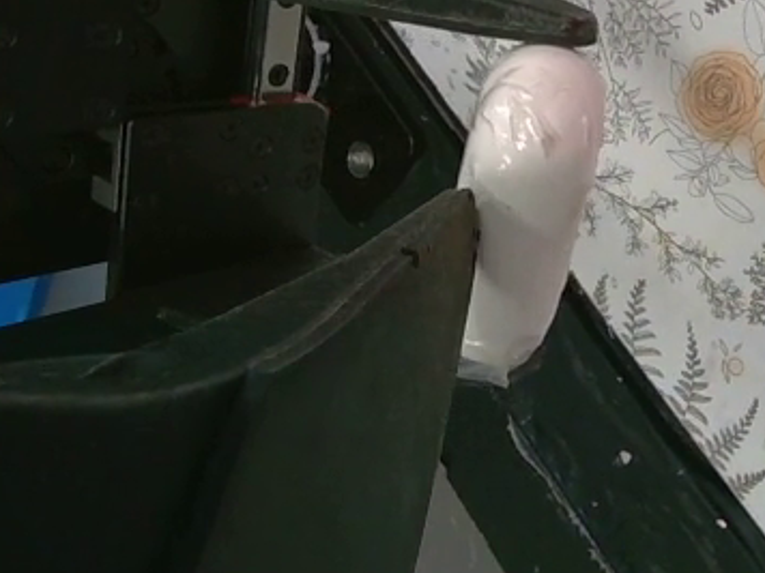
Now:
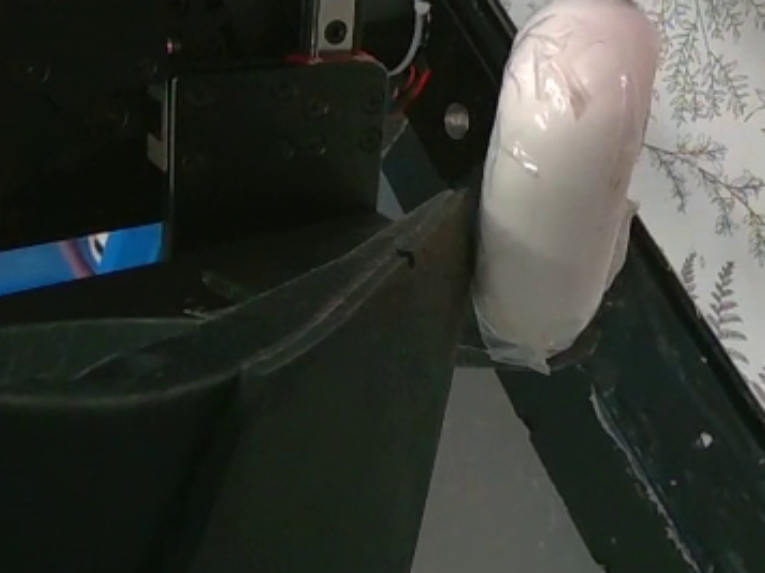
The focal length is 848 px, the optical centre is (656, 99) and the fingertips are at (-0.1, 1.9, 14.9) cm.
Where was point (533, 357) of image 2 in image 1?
[495, 371]
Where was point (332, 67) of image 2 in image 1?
[275, 109]
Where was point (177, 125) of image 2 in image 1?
[130, 166]
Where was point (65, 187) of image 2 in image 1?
[8, 231]
